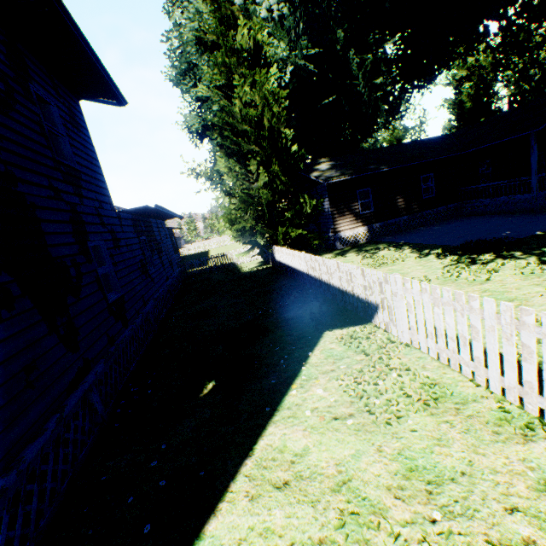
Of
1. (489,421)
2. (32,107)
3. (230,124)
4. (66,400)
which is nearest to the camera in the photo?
(489,421)

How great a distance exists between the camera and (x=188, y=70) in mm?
39938

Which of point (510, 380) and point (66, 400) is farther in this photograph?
point (66, 400)

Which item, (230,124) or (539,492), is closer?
(539,492)

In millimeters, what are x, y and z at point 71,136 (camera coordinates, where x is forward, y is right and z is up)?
(7316, -5407, 3670)

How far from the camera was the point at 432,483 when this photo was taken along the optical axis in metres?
2.98

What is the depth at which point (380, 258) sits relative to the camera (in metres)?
13.3

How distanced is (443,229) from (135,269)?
1751 cm

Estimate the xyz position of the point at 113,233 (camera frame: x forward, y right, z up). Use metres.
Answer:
(8.52, -4.97, 1.24)

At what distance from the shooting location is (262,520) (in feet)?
9.86

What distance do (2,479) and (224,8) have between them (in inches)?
756

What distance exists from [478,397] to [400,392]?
1.03 m

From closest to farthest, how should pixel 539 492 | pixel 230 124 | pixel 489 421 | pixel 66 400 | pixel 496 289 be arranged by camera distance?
pixel 539 492 → pixel 489 421 → pixel 66 400 → pixel 496 289 → pixel 230 124

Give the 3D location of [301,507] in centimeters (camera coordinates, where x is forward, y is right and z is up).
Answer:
(305, 32, -262)

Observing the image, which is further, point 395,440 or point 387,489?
point 395,440

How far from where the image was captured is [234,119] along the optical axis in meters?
15.1

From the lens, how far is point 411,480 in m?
3.06

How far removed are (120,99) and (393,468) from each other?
11631 millimetres

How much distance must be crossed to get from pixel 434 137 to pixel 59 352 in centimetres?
2954

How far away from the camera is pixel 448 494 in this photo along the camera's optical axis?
284cm

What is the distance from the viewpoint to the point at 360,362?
215 inches

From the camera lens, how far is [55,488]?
4098mm

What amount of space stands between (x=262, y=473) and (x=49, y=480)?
295 cm
